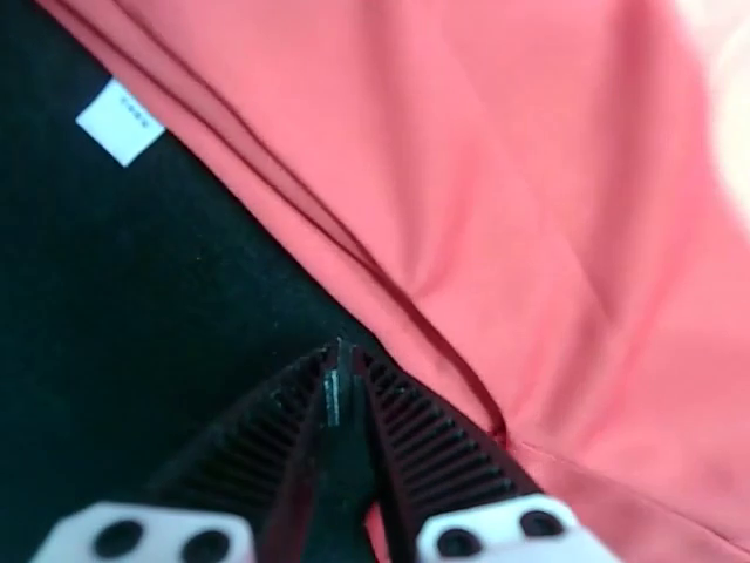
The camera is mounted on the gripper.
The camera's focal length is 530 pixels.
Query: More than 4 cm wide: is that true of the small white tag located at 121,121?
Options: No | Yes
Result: No
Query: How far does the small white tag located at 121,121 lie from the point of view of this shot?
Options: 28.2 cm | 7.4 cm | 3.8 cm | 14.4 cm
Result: 14.4 cm
